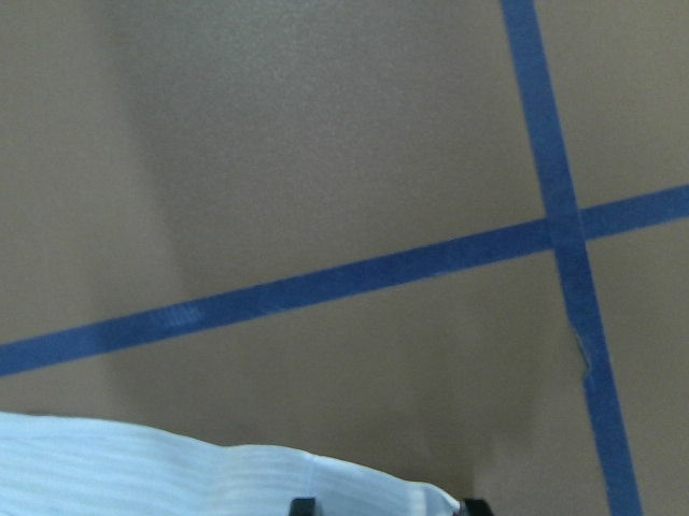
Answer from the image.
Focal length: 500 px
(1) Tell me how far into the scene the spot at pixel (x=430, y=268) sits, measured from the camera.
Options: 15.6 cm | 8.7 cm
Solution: 15.6 cm
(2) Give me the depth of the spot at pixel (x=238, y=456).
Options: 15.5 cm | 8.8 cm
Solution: 15.5 cm
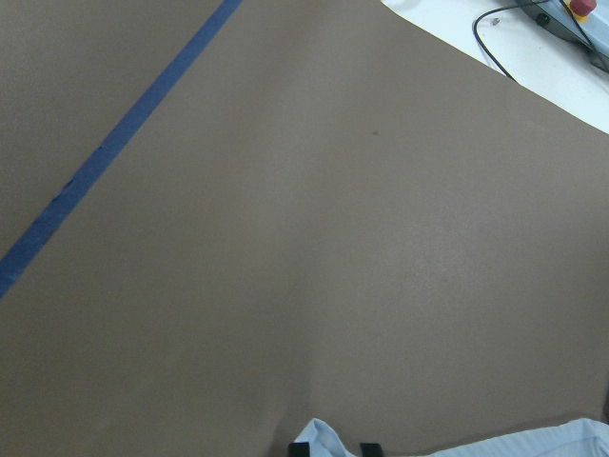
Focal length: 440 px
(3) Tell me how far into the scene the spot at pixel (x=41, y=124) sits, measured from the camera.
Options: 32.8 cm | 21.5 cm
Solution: 21.5 cm
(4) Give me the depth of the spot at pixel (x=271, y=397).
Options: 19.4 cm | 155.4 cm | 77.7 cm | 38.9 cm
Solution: 19.4 cm
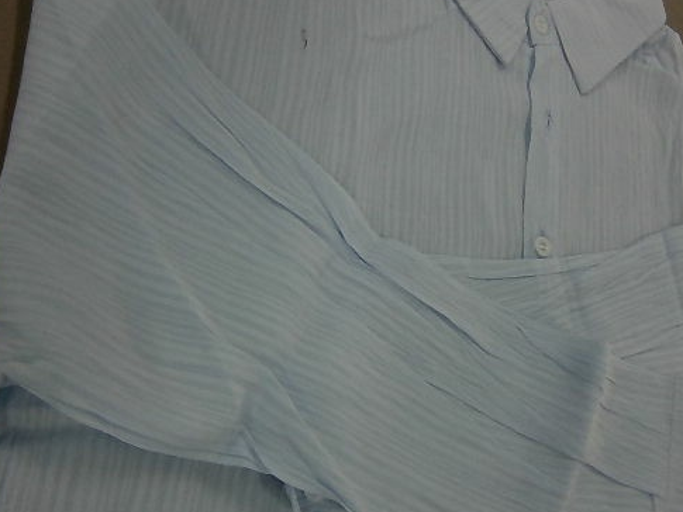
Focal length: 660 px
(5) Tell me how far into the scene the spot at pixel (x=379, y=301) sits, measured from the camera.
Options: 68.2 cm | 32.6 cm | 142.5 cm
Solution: 32.6 cm
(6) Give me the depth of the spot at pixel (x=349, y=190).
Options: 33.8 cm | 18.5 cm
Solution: 33.8 cm
